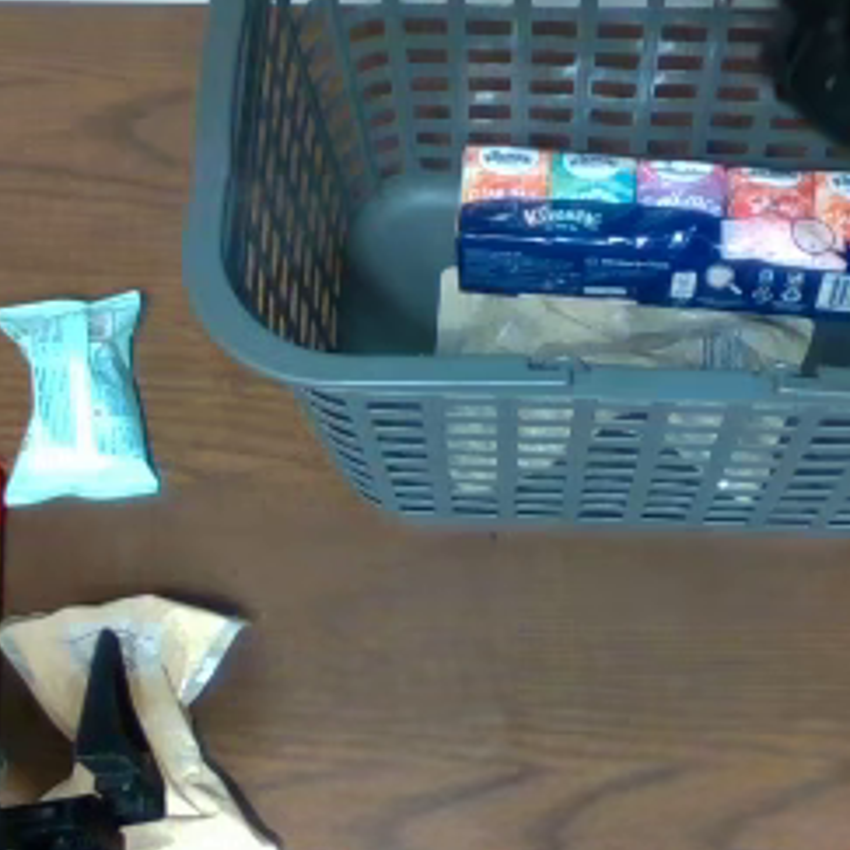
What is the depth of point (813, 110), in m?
0.657
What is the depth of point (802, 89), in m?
0.653
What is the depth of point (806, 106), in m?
0.656
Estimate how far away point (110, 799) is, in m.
0.715
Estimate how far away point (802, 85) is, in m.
0.653
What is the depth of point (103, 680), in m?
0.717
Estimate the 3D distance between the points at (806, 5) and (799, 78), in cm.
3.8
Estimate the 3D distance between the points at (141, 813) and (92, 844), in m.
0.036
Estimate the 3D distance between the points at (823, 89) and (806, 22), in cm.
3.4
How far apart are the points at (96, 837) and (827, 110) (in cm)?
43.8
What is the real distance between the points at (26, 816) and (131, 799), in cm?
5.3
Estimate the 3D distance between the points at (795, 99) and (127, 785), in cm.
40.7
